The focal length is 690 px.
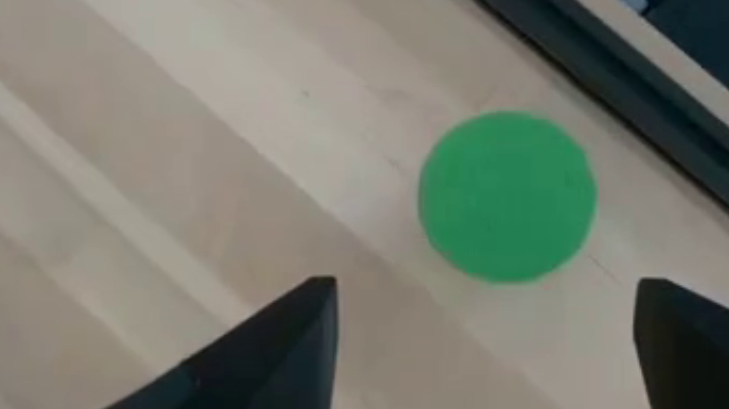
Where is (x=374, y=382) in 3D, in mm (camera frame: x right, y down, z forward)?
(4, 69, 271)

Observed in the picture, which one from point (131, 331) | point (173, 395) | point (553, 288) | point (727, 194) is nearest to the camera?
point (173, 395)

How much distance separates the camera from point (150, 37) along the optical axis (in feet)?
0.927

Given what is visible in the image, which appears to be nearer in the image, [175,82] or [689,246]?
[689,246]

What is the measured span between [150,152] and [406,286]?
114mm

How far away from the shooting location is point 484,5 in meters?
0.264

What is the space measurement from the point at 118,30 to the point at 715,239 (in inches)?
9.75

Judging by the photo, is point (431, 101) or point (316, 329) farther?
point (431, 101)

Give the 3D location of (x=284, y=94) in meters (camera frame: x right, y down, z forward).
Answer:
(-0.031, -0.043, 0.275)

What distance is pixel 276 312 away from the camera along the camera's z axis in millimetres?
93

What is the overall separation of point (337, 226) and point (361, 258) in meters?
0.015

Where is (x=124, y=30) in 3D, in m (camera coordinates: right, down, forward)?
(-0.095, -0.069, 0.284)

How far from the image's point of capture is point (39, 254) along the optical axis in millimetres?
289

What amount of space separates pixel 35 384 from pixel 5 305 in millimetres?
34

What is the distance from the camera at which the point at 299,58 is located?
0.275 metres

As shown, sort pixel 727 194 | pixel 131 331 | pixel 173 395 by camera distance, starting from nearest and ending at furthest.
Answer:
pixel 173 395
pixel 727 194
pixel 131 331

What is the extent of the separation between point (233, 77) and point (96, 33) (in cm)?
5.9

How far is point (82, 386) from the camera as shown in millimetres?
286

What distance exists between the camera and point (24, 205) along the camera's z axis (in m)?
0.290

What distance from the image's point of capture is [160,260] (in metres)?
0.282

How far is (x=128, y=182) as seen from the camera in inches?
11.18

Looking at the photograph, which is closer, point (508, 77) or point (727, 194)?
point (727, 194)

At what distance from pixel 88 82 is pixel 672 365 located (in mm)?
257
